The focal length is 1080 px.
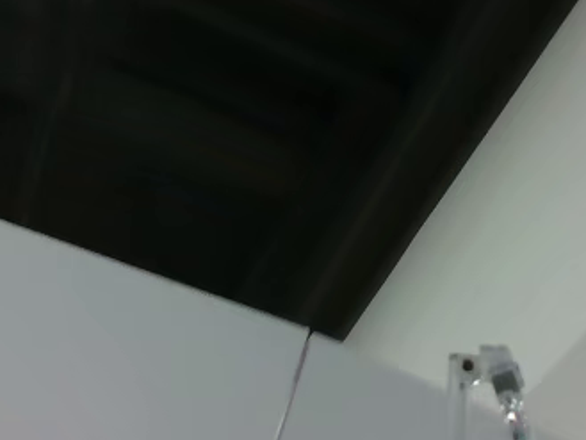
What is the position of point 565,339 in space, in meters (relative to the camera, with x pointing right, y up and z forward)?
(0.442, -0.194, 1.757)

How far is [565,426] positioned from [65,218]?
2.484 metres

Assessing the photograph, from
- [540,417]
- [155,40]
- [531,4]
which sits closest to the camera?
[540,417]

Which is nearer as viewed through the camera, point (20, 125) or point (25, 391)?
point (25, 391)

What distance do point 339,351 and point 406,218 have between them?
1.973 metres

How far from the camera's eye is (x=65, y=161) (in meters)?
3.581

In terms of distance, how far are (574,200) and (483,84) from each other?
78.4 centimetres

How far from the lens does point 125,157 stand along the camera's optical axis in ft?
11.556

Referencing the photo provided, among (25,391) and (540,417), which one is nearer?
(25,391)

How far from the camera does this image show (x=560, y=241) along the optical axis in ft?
6.467

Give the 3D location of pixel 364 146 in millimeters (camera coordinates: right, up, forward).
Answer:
(215, 220, 3236)

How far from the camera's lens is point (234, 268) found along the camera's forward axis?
375.6cm

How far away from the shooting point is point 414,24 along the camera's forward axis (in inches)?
114.13

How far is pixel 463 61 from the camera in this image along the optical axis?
2673 mm

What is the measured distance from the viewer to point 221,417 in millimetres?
1037

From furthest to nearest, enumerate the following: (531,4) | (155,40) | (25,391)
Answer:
(155,40), (531,4), (25,391)

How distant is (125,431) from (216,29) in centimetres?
221.5

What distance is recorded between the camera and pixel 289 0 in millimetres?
2952

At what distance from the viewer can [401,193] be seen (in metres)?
3.023

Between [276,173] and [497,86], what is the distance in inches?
36.46

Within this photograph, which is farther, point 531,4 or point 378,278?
point 378,278

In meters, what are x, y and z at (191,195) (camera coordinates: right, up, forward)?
(-0.338, 0.083, 3.578)

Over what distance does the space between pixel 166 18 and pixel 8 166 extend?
0.943 m
